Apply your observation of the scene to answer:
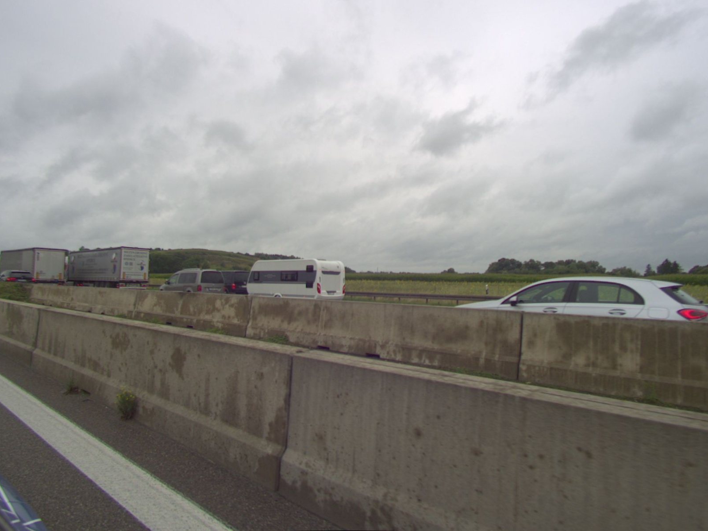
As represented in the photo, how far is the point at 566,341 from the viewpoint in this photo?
551 centimetres

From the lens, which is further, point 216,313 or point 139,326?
point 139,326

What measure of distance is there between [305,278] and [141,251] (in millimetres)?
20423

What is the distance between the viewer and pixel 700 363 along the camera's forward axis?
4668 mm

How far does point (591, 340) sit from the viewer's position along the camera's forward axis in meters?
5.38

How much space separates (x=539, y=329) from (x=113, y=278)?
40.5 m

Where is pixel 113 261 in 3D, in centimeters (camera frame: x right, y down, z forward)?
(-2132, -30, 3877)

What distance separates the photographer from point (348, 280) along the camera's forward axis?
24131 millimetres

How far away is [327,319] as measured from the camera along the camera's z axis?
26.8 ft

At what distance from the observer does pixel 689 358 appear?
4737mm

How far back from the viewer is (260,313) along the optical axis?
31.2ft

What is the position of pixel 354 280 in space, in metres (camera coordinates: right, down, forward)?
(0.01, 0.83, 24.38)

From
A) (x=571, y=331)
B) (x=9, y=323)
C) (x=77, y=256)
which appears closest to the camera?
(x=571, y=331)

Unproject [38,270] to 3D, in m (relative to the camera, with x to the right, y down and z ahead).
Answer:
(-28.22, 0.40, 39.02)

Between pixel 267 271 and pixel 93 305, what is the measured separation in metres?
10.6

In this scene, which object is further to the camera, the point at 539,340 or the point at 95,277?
the point at 95,277

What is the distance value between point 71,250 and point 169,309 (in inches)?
1419

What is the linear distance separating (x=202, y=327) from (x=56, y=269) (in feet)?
124

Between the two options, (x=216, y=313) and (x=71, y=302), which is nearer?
(x=216, y=313)

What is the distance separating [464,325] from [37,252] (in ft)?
145

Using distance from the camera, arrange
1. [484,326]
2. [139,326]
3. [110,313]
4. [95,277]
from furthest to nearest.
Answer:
1. [95,277]
2. [110,313]
3. [139,326]
4. [484,326]

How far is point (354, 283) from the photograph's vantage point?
24277mm

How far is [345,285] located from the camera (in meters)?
23.9
